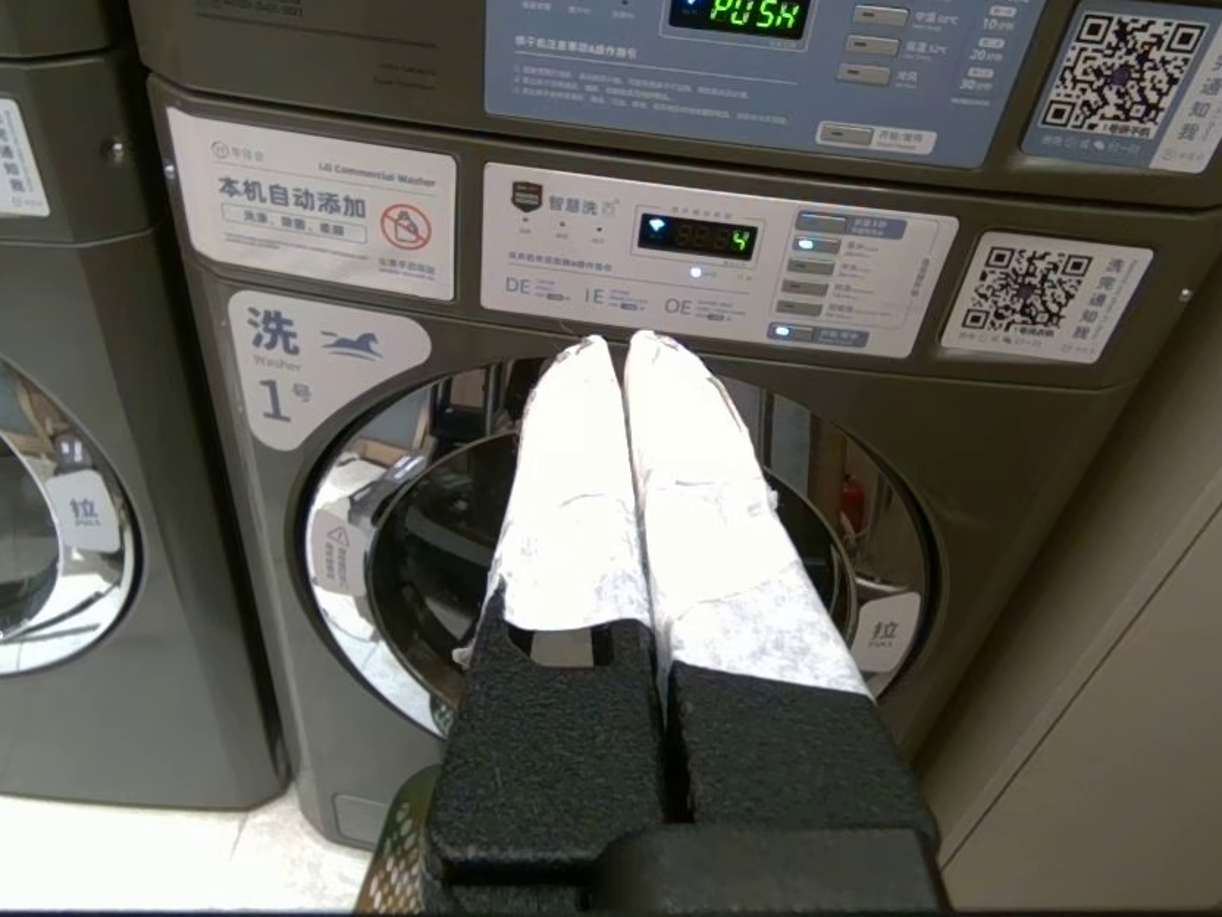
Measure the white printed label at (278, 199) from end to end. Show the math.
Physical size ≈ 18.5 cm
Endpoints: (179, 183), (454, 230)
Size in the image = sqrt((454 - 179)^2 + (230 - 183)^2) = 279 px
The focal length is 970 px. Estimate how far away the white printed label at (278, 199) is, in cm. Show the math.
Depth = focal length * physical size / size in the image = 970 * 18.5 / 279 = 64.3 cm
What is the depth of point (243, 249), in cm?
64.5
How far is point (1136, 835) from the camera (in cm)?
91.6
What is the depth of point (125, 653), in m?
1.01
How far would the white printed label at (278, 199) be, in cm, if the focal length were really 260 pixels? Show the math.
Depth = focal length * physical size / size in the image = 260 * 18.5 / 279 = 17.2 cm
